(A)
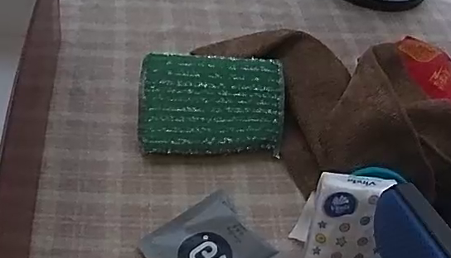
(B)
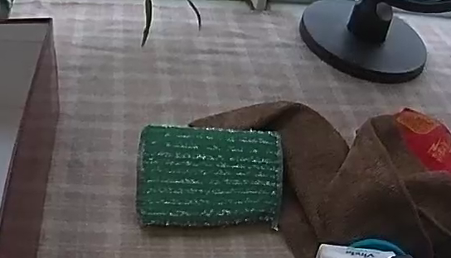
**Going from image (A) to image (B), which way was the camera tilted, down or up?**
up

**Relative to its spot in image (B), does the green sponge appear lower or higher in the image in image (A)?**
higher

